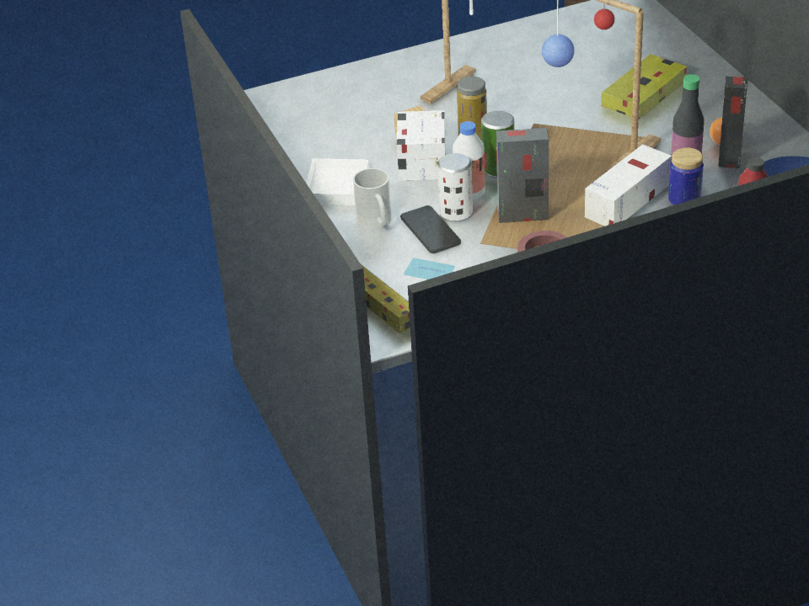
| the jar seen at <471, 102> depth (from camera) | 3.4m |
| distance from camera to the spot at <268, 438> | 3.9m |
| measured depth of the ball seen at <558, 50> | 3.3m |
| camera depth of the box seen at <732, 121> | 3.3m |
